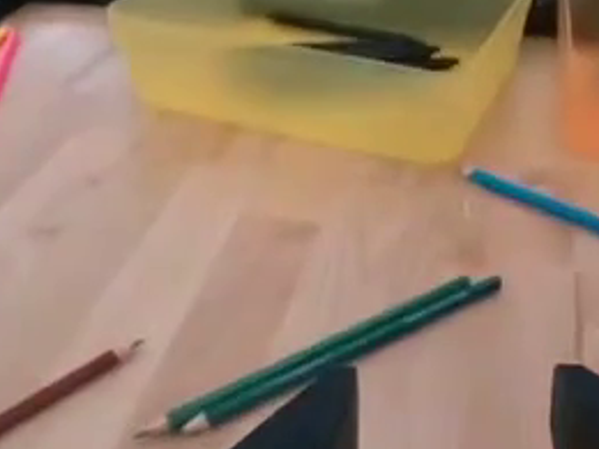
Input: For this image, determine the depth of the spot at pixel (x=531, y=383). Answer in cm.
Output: Around 31.7cm.
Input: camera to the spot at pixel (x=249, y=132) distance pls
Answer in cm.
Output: Around 50.9cm.
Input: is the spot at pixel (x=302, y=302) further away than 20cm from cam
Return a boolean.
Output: True
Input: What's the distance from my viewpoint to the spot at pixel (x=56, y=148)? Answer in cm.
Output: Around 51.0cm.
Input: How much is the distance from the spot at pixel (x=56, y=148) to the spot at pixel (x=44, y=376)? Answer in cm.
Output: Around 20.6cm.
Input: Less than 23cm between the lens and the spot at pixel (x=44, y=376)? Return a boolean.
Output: False
